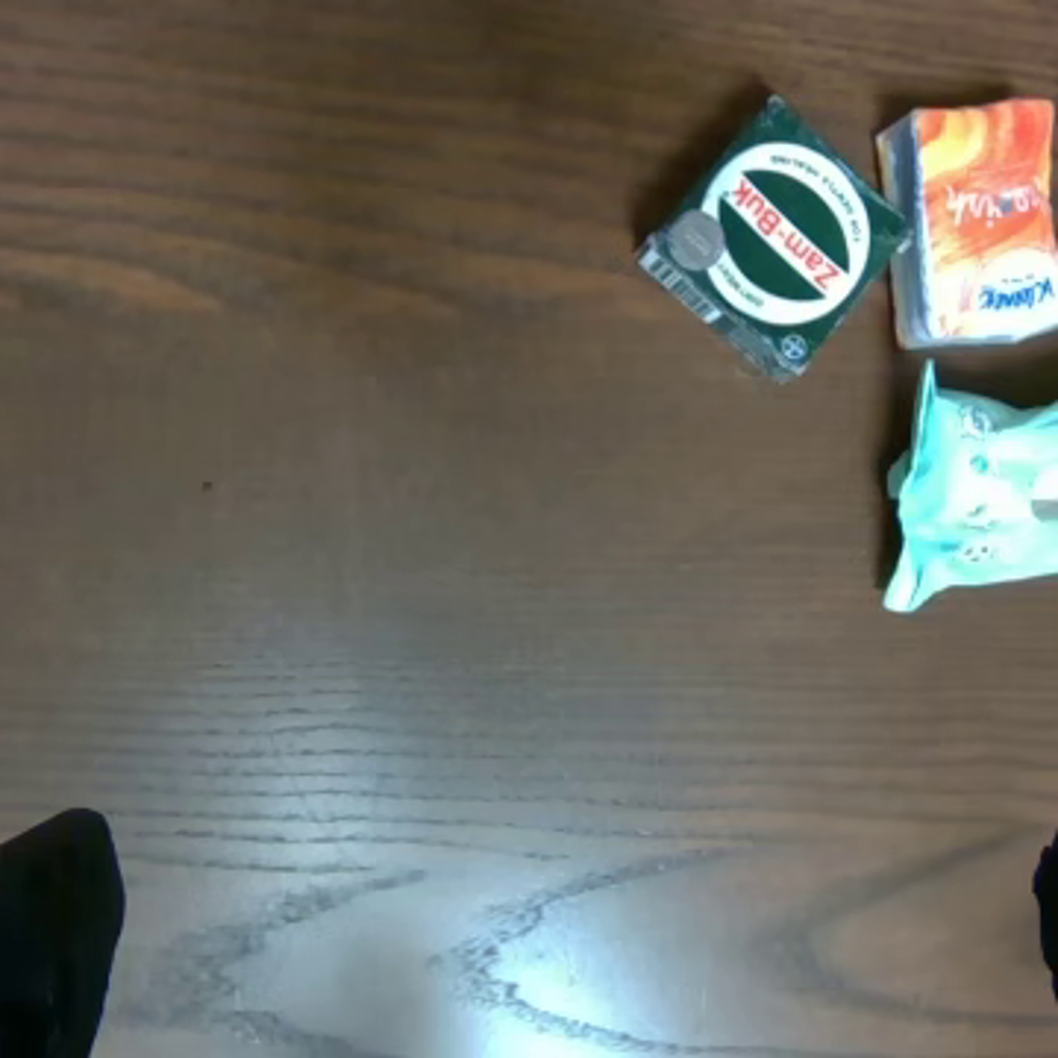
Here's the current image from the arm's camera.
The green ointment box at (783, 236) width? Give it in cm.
6.0 cm.
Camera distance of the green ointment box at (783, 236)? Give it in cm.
29.5 cm.
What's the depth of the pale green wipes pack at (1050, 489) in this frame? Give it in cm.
30.1 cm.
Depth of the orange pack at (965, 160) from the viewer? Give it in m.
0.297 m.
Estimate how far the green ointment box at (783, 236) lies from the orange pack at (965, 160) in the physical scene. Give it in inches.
2.5 in.
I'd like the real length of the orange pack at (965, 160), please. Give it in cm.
7.2 cm.
